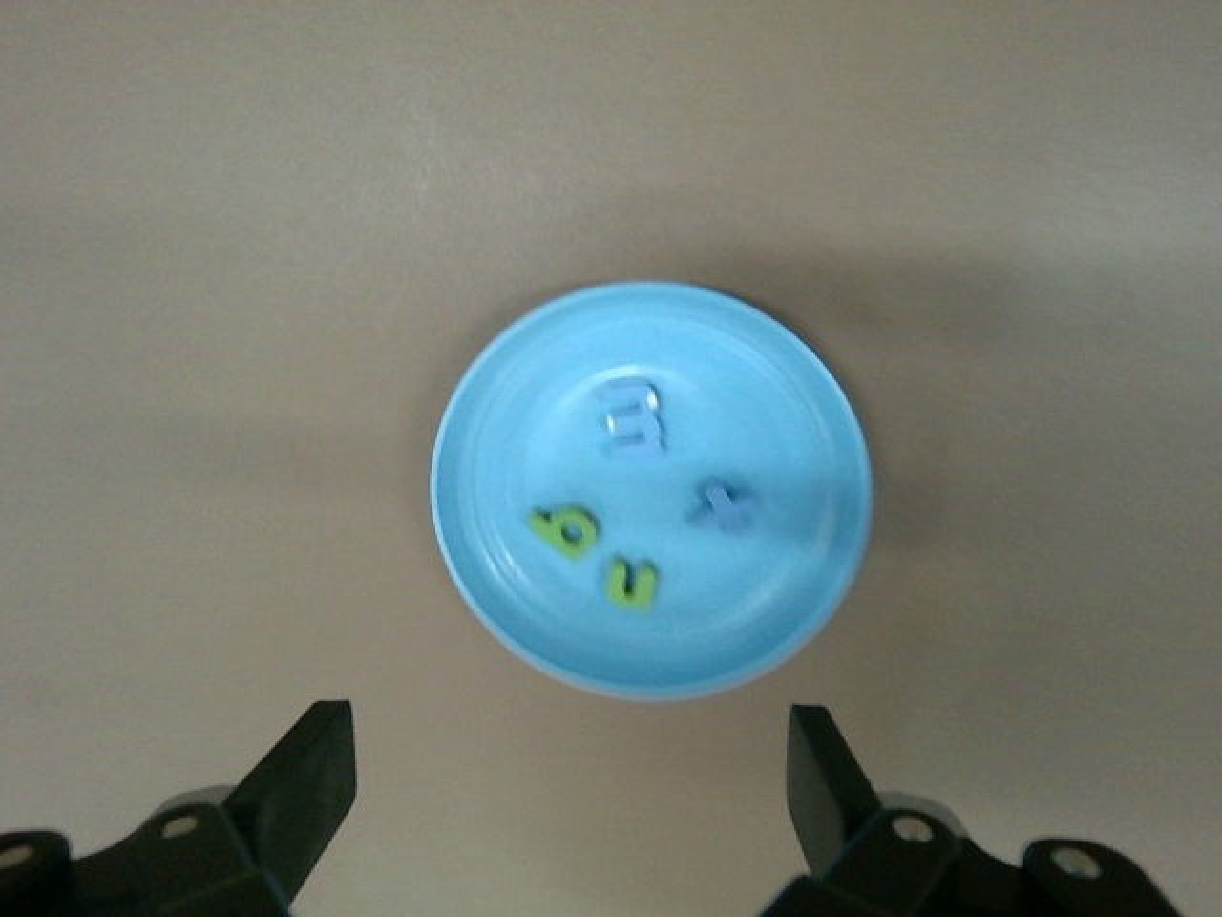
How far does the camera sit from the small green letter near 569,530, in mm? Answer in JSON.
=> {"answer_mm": 367}
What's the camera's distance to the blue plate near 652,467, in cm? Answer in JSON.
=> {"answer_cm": 35.7}
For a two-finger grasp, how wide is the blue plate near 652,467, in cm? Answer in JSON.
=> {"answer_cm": 19.9}
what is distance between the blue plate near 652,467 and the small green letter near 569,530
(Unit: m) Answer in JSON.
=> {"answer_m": 0.052}
